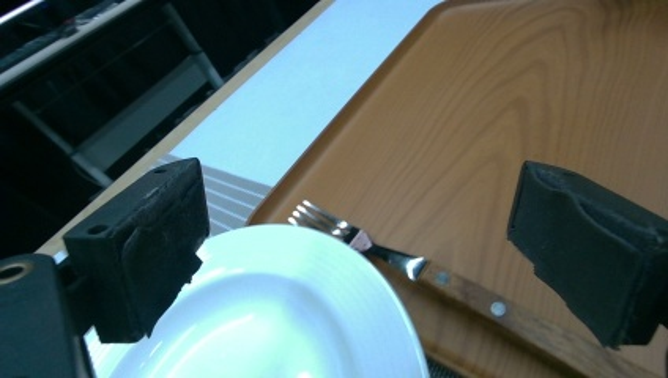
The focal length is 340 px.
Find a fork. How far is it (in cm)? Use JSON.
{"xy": [558, 344], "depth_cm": 13.2}
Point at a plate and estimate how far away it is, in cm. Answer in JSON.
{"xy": [285, 311], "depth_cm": 19.4}
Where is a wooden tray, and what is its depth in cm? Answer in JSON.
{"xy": [515, 82], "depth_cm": 27.0}
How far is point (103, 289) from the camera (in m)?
0.064
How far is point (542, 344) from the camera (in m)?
0.133
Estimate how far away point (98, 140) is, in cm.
156.0
